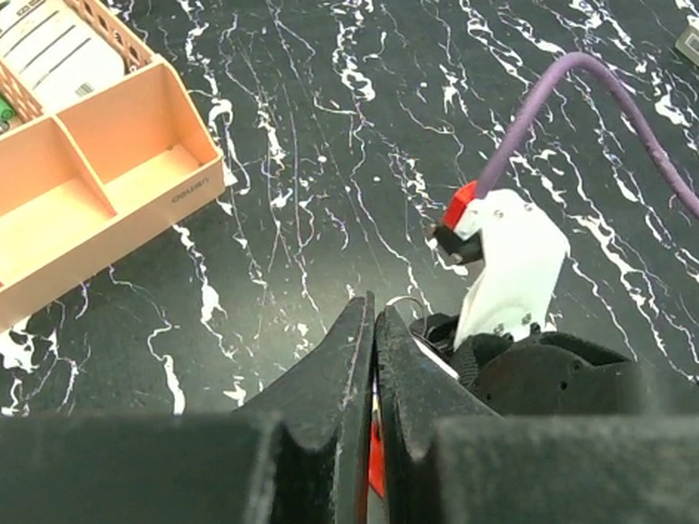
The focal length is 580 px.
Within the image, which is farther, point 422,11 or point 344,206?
point 422,11

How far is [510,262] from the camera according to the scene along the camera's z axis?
0.828ft

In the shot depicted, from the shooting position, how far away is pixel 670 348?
0.432 meters

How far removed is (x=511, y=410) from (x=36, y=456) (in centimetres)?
16.4

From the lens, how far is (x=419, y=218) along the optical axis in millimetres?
468

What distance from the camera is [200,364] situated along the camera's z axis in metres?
0.393

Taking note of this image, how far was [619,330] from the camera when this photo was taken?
0.435 metres

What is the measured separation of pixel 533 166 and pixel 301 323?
253 millimetres

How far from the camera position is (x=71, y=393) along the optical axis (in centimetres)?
37.7

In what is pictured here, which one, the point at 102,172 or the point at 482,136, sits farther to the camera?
the point at 482,136

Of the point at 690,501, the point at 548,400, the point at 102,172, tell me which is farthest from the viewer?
the point at 102,172

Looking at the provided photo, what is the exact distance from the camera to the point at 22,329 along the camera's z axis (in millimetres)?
394

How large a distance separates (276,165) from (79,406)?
0.227 meters

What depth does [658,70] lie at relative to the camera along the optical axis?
1.940 feet

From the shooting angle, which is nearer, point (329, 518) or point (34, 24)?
point (329, 518)

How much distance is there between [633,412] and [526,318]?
0.461 ft

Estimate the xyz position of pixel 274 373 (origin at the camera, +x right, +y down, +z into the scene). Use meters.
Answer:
(-0.049, 0.074, 0.395)

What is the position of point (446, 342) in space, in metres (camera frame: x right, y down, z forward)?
(0.046, 0.038, 0.272)

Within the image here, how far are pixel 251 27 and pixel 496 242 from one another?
0.409 metres

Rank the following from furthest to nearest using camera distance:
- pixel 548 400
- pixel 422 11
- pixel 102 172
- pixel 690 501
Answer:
pixel 422 11
pixel 102 172
pixel 548 400
pixel 690 501

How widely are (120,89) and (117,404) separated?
20.7 cm

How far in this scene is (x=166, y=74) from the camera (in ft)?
1.345

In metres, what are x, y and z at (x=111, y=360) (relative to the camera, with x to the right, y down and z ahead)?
(-0.155, 0.064, 0.389)
